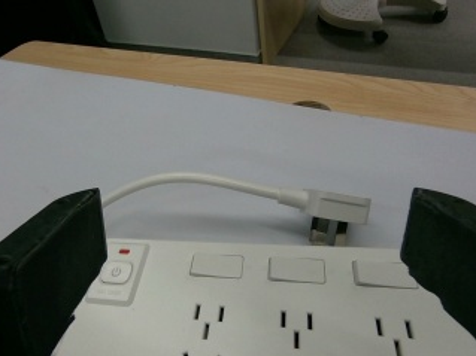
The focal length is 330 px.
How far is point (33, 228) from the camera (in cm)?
7.0
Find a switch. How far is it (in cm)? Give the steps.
Location: (290, 270)
Edges: (269, 271), (324, 271)
Size in the image = 324 - 269 = 55 px
Actual size ~ 2.9 cm
Distance from the camera = focal length * actual size / size in the image = 330 * 2.9 / 55 = 17.4 cm
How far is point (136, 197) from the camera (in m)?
0.263
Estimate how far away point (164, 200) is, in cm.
25.6
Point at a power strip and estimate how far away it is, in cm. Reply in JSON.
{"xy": [187, 300], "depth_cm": 17.3}
